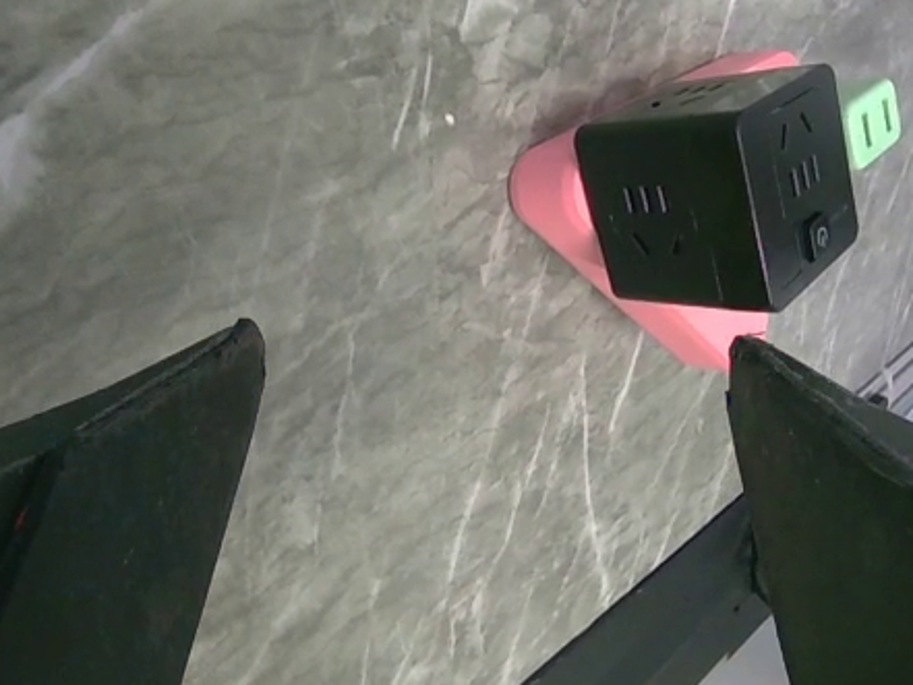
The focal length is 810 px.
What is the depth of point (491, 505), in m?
0.311
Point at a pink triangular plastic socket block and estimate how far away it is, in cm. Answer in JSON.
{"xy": [549, 201], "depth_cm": 26.4}
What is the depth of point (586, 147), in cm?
24.6
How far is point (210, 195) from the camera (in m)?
0.199
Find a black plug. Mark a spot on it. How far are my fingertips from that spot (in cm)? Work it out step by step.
Where the fingertips would meet: at (492, 350), depth ~ 14.9 cm
Black plug: at (719, 191), depth ~ 22.0 cm
Forward = object depth - fingertip depth = 22.0 - 14.9 = 7.1 cm
Right of the fingertips ~ 5.9 cm
Down from the fingertips ~ -3.5 cm
Total distance = sqrt(forward**2 + right**2 + down**2) = sqrt(7.1**2 + 5.9**2 + (-3.5)**2) = 9.9 cm
